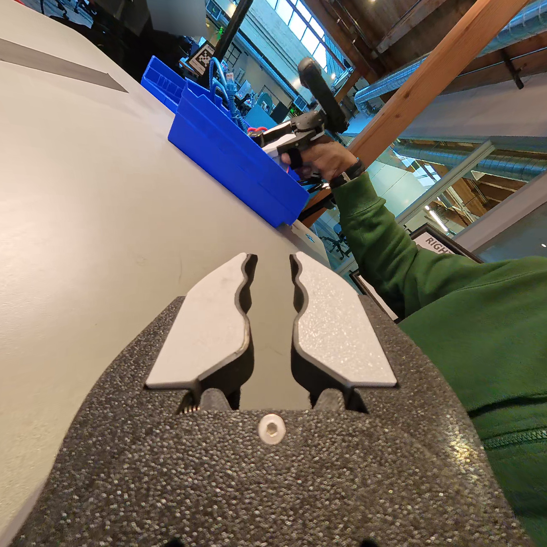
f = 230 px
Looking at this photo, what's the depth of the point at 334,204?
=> 1286 mm.
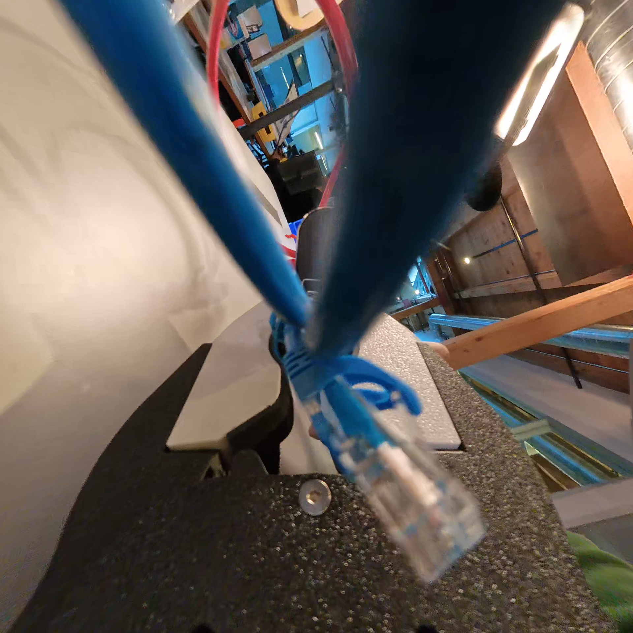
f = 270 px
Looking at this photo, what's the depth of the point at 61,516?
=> 73 mm.
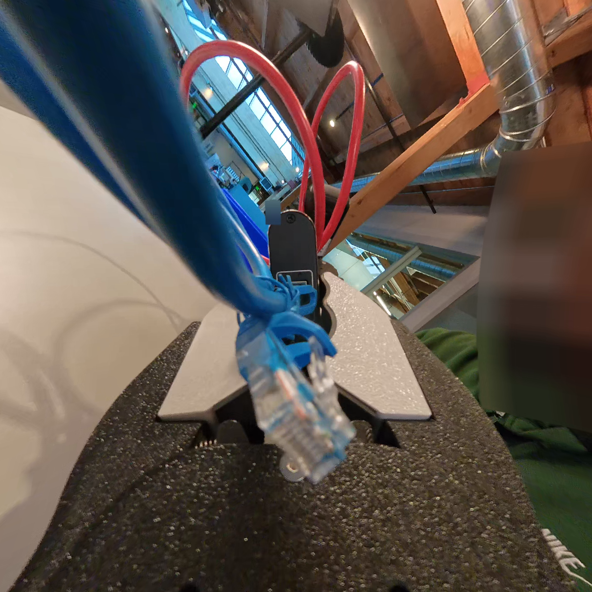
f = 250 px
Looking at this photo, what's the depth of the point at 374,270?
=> 4955 mm.
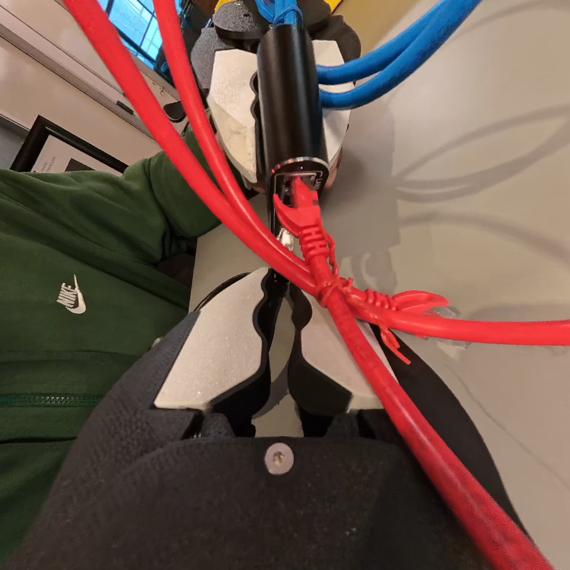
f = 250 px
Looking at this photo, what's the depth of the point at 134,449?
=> 55 mm.
